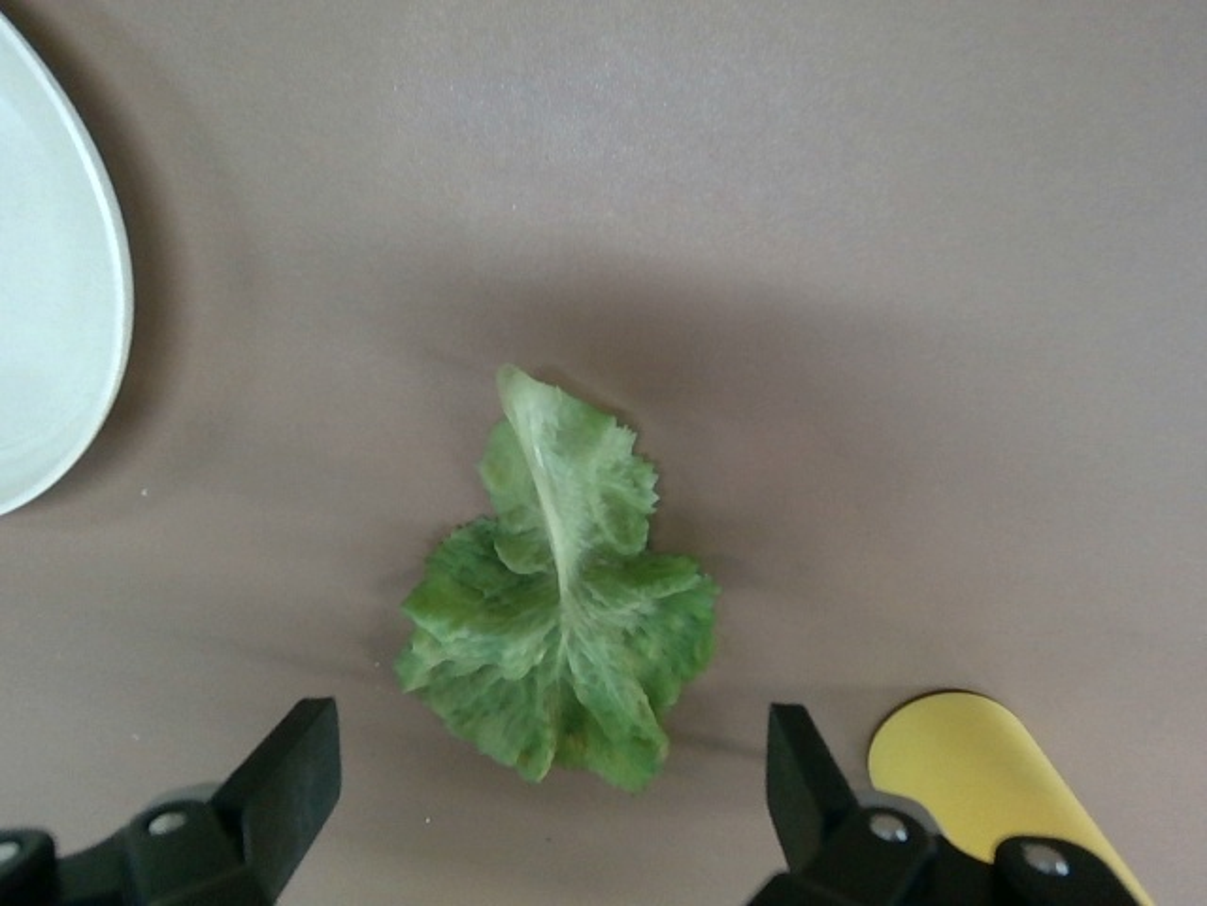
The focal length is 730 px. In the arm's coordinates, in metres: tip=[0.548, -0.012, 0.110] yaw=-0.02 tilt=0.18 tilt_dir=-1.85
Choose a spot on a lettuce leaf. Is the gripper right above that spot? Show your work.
Lettuce leaf: at (559, 633)
Going straight down, the gripper lands at: (587, 547)
Gap right in the image ≈ -0.011 m
Gap up in the image ≈ -0.036 m
Image right, in the arm's axes = (cos(yaw), sin(yaw)) = (cos(-0.02), sin(-0.02)) = (1.000, -0.020)
Image up, in the arm's axes = (-sin(yaw), cos(yaw)) = (0.020, 1.000)
Move = gap right × image right + gap up × image up = -0.011 × (1.000, -0.020) + (-0.036) × (0.020, 1.000) = (-0.012, -0.036) m
Target = tip + move = (0.548, -0.012) + (-0.012, -0.036) = (0.536, -0.048) m
Distance to move = √((-0.012)² + (-0.036)²) = 0.038 m
Lined up (within 0.02 m)? 0.038 ≥ 0.02, so no
